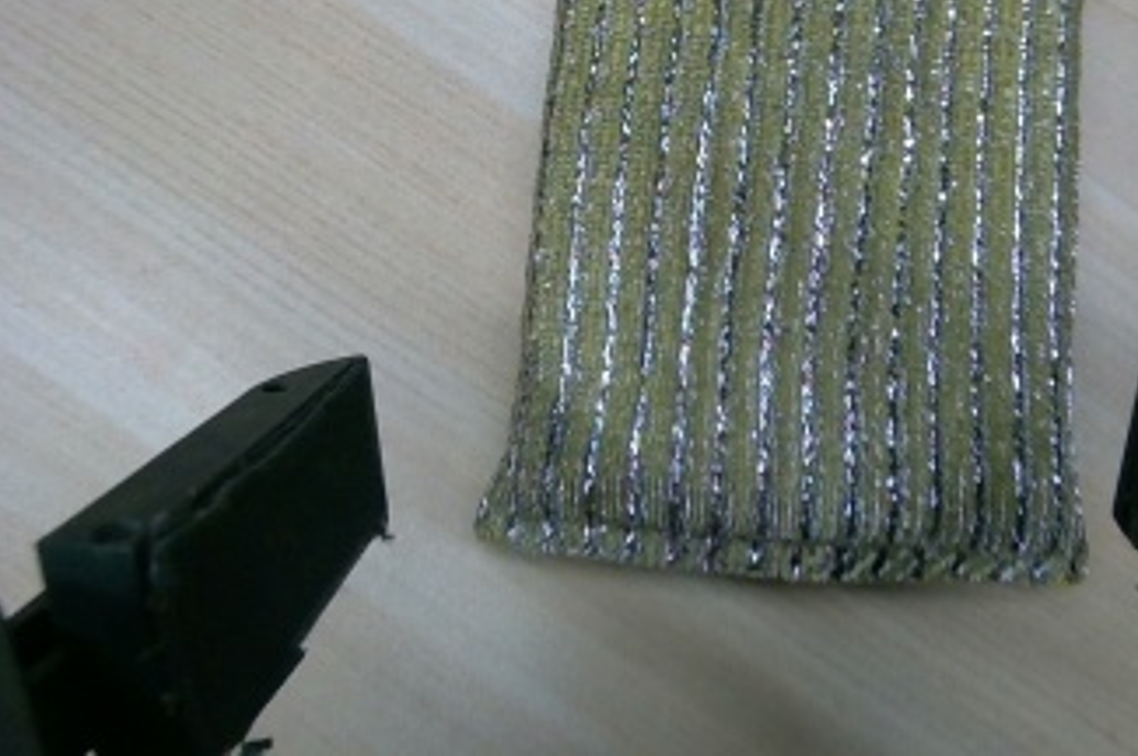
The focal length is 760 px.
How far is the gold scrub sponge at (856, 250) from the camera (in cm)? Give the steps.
True size ~ 9.4 cm
Opposite edges: (530, 250), (1073, 250)
Size in the image = 1073 - 530 = 543 px
Distance = focal length * true size / size in the image = 760 * 9.4 / 543 = 13.2 cm
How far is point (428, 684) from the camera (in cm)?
12.4
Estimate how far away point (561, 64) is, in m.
0.134
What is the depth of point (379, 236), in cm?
13.2
